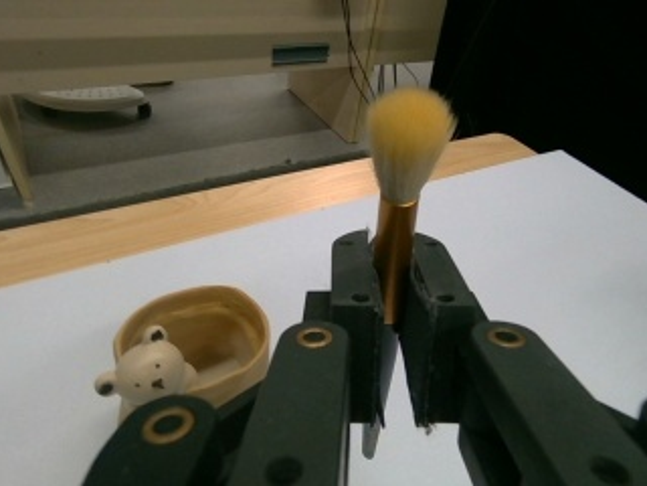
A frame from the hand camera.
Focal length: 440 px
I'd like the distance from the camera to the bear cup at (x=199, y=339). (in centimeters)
26.7 centimeters.

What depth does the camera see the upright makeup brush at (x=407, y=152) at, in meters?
0.074 meters.

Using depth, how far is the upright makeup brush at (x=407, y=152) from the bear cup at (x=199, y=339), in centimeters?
22.4 centimeters.

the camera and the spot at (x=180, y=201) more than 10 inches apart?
Yes.

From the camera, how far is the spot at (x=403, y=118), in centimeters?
7.2 centimeters.

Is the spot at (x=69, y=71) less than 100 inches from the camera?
Yes.

